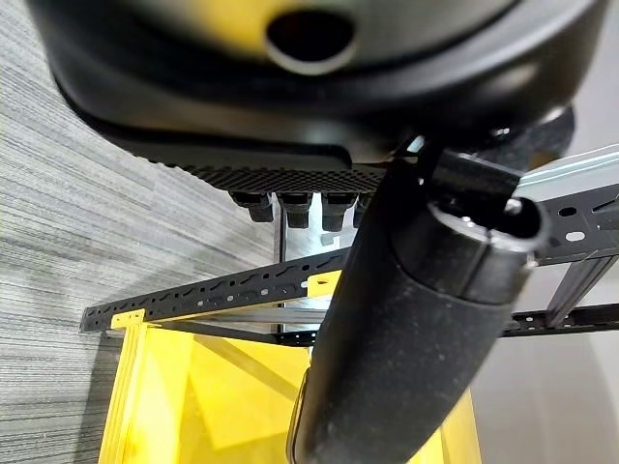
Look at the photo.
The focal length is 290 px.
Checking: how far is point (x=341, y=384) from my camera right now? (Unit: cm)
It's 6.2 centimeters away.

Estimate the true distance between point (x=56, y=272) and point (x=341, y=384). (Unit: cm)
Looks like 65.5 centimeters.

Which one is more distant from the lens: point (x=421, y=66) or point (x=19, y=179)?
Point (x=19, y=179) is further.

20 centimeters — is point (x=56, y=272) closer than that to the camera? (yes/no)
no

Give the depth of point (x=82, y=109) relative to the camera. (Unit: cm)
Looks like 5.0 centimeters.

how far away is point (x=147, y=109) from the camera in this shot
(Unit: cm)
4.8 centimeters from the camera.

